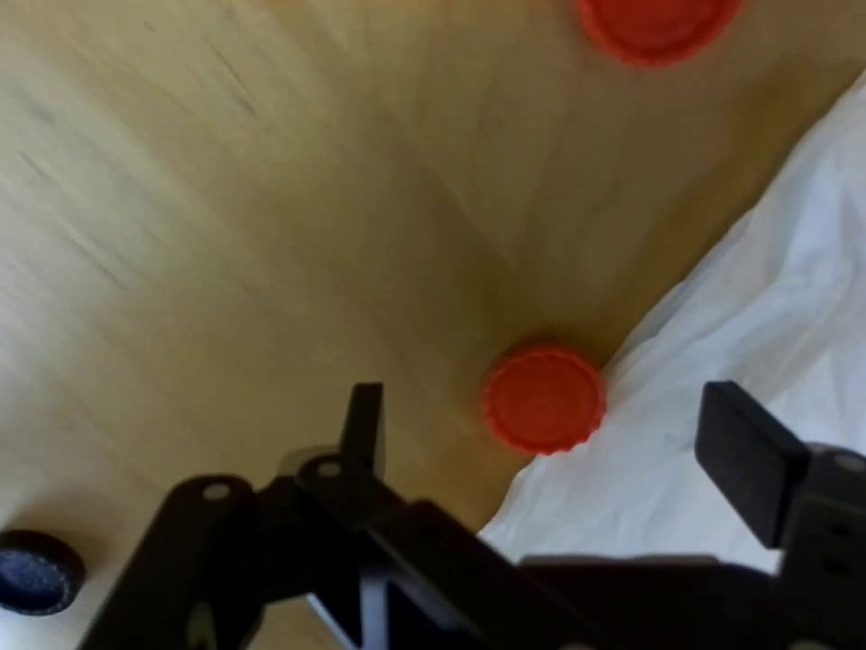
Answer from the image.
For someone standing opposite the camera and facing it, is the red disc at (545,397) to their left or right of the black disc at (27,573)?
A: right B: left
B

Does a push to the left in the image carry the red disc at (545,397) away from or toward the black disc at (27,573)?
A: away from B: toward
B

